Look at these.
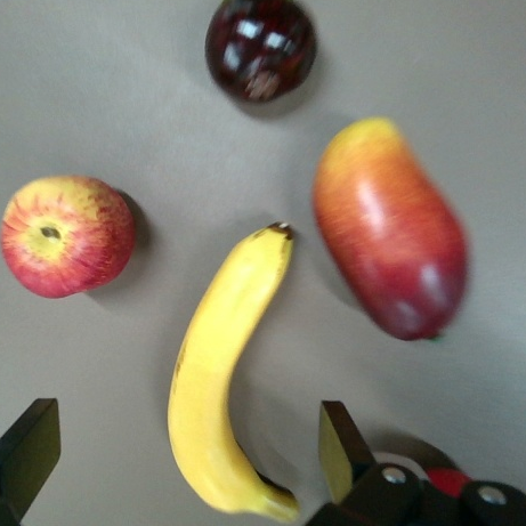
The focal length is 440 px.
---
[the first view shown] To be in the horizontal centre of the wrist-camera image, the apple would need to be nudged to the right.
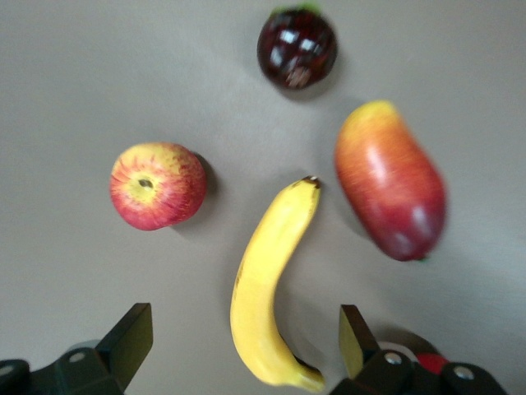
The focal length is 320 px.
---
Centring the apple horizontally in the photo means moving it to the right.
